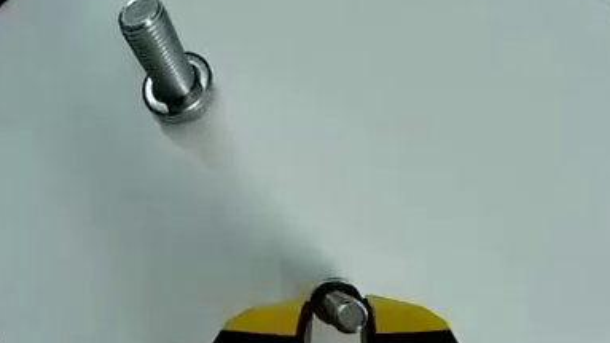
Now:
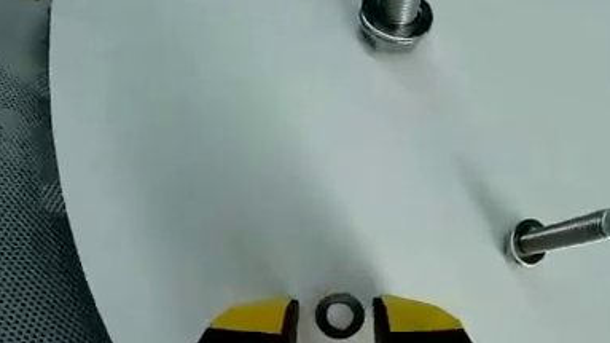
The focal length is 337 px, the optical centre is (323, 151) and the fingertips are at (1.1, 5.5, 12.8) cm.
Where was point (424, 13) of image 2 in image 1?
[197, 77]
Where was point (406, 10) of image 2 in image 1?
[181, 81]
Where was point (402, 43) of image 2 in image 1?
[193, 110]
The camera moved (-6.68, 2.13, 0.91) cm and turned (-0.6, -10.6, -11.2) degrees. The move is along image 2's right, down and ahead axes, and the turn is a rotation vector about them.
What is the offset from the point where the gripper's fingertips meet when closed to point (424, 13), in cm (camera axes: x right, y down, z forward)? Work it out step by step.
In image 1: (197, 77)
Lens distortion: too large to triangulate
Depth ≈ 14.7 cm
Right of the camera ≈ 4.9 cm
Down from the camera ≈ -6.6 cm
Offset = (right, down, depth) − fingertips = (4.9, -6.6, 14.7) − (1.1, 5.5, 12.8) = (3.8, -12.1, 1.9) cm
Would closing now pinch that exact spot? no
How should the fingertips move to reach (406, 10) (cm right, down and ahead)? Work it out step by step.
In image 1: (181, 81)
Lens distortion: too large to triangulate
Depth ≈ 13.8 cm
Right of the camera ≈ 3.7 cm
Down from the camera ≈ -6.3 cm
Offset = (right, down, depth) − fingertips = (3.7, -6.3, 13.8) − (1.1, 5.5, 12.8) = (2.6, -11.8, 1.0) cm
Would closing now pinch that exact spot? no
